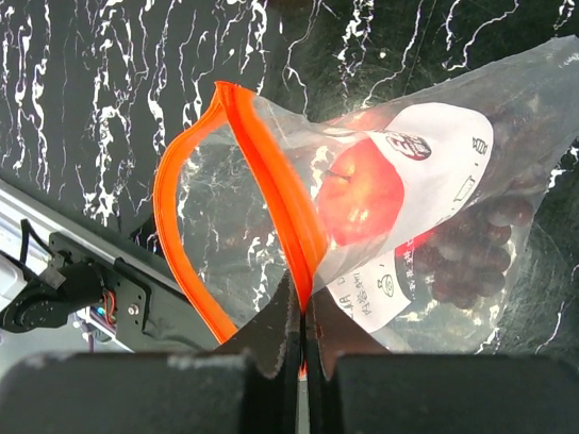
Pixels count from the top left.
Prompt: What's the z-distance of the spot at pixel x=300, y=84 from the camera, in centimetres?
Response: 38.8

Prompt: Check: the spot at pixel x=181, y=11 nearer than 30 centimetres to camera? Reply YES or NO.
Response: NO

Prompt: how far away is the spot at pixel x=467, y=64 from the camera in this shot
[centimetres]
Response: 31.6

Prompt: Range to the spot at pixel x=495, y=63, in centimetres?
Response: 30.6

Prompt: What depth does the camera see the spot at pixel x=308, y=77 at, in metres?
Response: 0.383

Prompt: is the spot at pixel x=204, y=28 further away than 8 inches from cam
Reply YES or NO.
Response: YES

